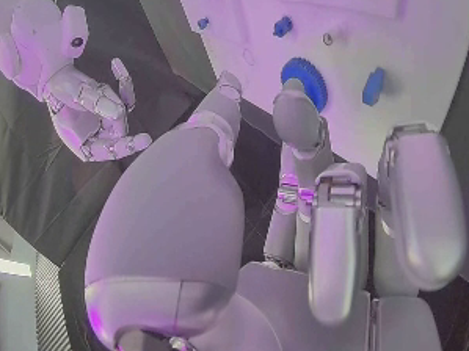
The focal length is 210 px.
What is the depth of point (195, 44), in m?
0.430
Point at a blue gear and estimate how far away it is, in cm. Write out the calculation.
Pixel: (297, 68)
Edge pixels: (286, 65), (326, 95)
Span in pixels = sqrt((326 - 286)^2 + (95 - 65)^2) = 50 px
Actual span: about 5.1 cm
Distance from the camera = focal length * actual span / span in pixels = 210 * 5.1 / 50 = 21.4 cm
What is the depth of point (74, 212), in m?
0.929
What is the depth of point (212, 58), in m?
0.399
